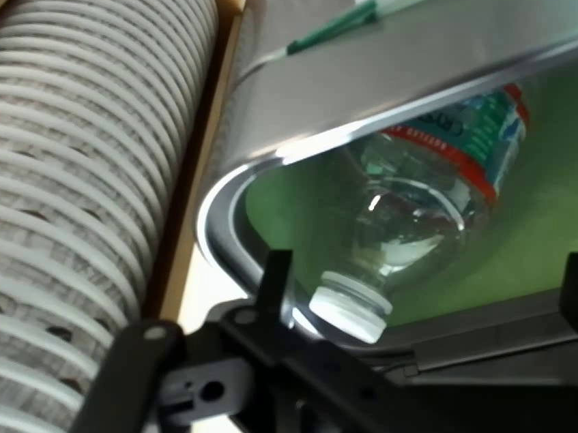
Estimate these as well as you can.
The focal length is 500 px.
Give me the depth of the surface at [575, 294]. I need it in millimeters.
Looks like 144 millimeters.
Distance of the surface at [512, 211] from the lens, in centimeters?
Looks like 19.4 centimeters.
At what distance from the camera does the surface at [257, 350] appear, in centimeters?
Roughly 10.3 centimeters.
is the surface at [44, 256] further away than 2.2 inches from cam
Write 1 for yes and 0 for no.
1
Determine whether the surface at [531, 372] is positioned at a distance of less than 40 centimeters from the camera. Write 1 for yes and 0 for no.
1
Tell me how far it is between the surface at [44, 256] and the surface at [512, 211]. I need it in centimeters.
My estimate is 16.4 centimeters.
